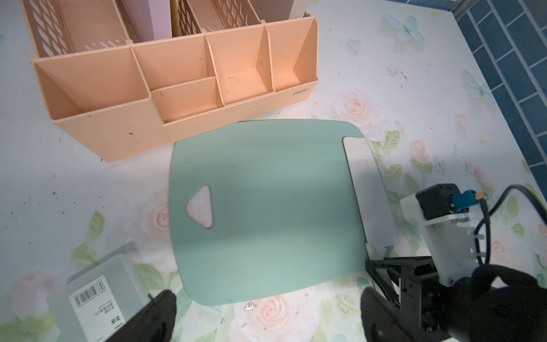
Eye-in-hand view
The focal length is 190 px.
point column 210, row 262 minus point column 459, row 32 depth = -0.297 m.
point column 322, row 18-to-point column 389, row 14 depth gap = 0.066 m.
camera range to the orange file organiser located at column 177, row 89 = 0.233 m.
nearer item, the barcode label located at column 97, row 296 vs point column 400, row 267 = The barcode label located at column 97, row 296.
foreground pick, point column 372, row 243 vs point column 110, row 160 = Point column 110, row 160.
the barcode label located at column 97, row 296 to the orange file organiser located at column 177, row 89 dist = 0.228 m.
